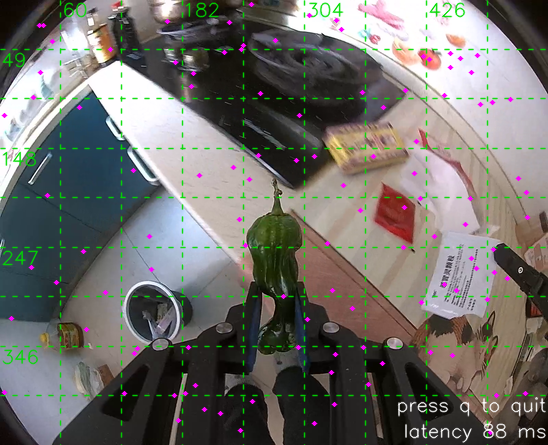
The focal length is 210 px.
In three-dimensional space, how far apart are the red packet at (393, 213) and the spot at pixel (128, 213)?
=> 118.6cm
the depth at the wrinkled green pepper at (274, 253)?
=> 10.5cm
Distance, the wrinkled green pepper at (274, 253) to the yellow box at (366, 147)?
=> 23.4cm
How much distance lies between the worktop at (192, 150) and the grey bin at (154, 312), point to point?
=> 80.2cm
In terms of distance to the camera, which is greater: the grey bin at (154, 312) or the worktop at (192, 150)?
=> the grey bin
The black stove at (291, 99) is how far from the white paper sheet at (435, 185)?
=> 27.7cm
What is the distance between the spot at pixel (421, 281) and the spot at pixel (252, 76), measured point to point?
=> 44.3cm
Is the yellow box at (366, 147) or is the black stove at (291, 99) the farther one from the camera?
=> the black stove
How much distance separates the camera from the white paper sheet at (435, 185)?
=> 26.1cm
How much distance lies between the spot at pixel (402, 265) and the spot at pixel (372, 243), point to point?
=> 5.5cm
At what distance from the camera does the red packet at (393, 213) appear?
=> 24.9cm
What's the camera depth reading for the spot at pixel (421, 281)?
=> 22.9cm
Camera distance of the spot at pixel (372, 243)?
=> 23.8cm
